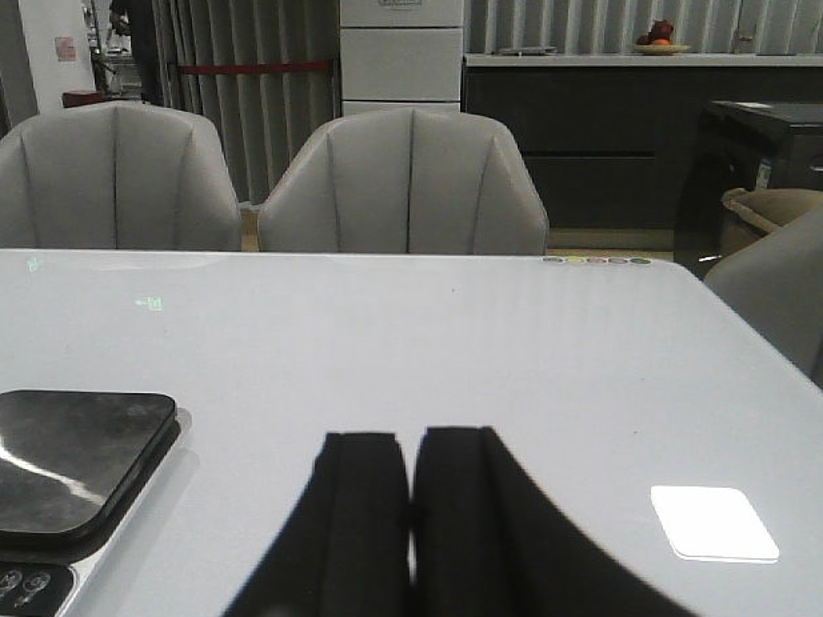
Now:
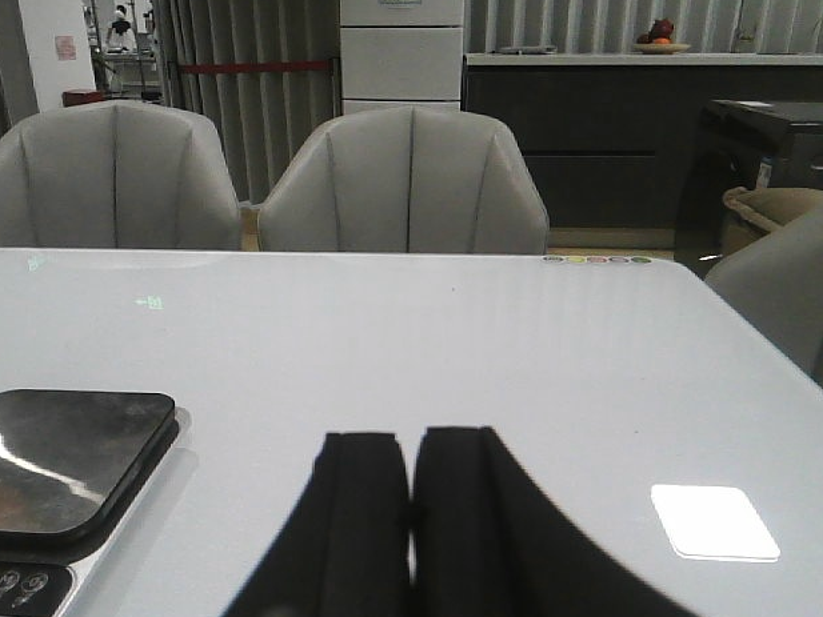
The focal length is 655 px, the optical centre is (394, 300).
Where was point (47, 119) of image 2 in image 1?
[47, 120]
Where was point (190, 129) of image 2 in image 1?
[190, 130]
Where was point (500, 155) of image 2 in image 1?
[500, 156]
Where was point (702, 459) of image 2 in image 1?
[701, 459]
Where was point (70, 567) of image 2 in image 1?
[71, 567]
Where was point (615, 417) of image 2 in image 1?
[615, 418]
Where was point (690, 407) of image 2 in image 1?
[689, 407]
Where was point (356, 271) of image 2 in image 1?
[356, 272]
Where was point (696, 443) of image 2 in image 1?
[696, 443]
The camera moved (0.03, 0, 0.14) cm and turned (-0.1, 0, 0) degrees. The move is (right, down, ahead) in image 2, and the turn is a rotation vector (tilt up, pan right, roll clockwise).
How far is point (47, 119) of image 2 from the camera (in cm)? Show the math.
In image 1: (47, 120)
Lens distortion: small
Without the rotation = (47, 120) rotated by (0.1, 0, 0) degrees = (47, 119)
Parallax in x = 47 − 47 = 0 px, too small to triangulate
Depth by eye ≈ 117.4 cm
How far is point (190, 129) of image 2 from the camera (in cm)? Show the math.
In image 1: (190, 130)
Lens distortion: small
Without the rotation = (190, 130) rotated by (0.1, 0, 0) degrees = (190, 129)
Parallax in x = 190 − 190 = 0 px, too small to triangulate
Depth by eye ≈ 117.2 cm
